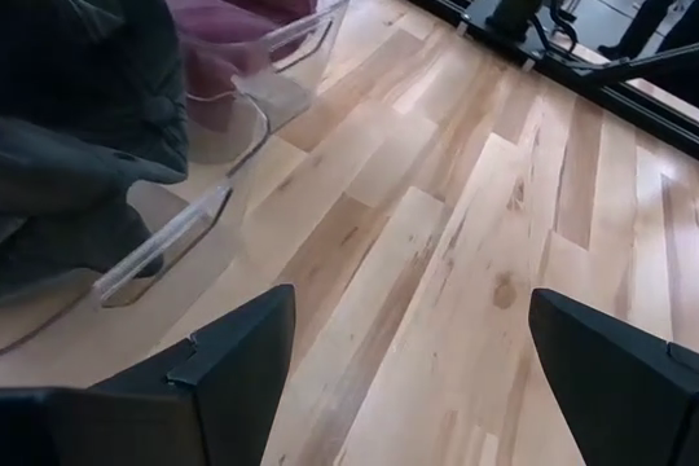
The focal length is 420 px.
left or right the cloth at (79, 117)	left
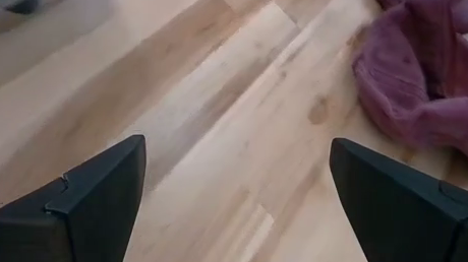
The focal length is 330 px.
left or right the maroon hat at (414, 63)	right
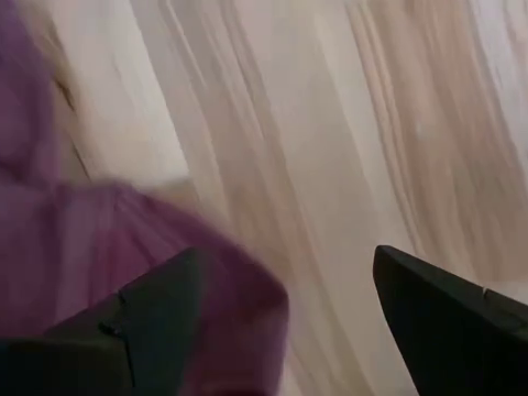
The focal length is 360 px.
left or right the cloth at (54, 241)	left
